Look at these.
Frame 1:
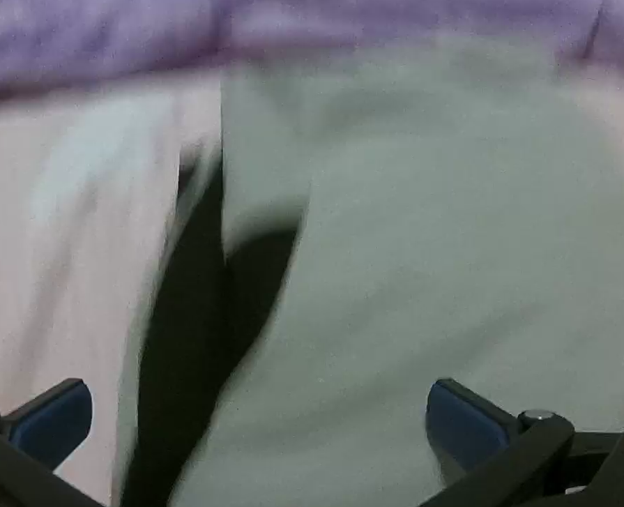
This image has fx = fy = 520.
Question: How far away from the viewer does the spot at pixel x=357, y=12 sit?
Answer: around 43.9cm

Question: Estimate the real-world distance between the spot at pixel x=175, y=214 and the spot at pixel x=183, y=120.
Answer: around 11.0cm

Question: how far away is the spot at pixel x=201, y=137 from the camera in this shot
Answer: around 35.2cm

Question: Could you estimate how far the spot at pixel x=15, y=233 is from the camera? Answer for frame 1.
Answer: around 27.9cm

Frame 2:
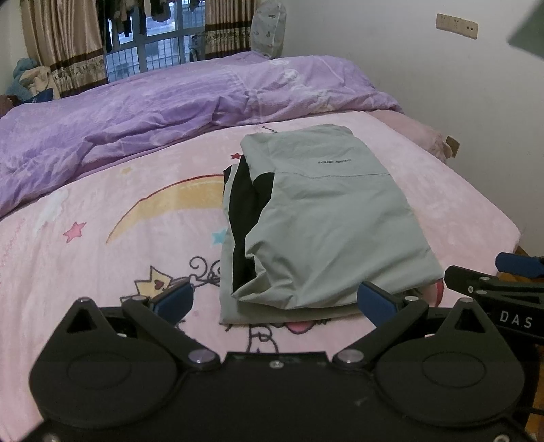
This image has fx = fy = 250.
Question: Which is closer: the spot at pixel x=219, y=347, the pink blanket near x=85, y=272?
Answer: the spot at pixel x=219, y=347

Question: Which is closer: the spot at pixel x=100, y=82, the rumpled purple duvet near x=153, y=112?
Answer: the rumpled purple duvet near x=153, y=112

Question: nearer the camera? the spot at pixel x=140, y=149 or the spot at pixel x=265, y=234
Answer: the spot at pixel x=265, y=234

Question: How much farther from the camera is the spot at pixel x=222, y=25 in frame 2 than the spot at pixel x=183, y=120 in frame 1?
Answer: 153.8cm

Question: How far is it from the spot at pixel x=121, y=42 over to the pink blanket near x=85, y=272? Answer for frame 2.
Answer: around 364.5cm

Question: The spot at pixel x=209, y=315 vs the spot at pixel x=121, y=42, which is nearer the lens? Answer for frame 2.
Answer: the spot at pixel x=209, y=315

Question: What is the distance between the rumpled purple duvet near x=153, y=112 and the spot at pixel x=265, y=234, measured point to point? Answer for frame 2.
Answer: around 54.7cm

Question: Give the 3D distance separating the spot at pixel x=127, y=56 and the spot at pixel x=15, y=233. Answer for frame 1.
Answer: around 19.4cm

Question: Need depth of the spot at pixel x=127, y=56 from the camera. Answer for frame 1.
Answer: around 39.5cm

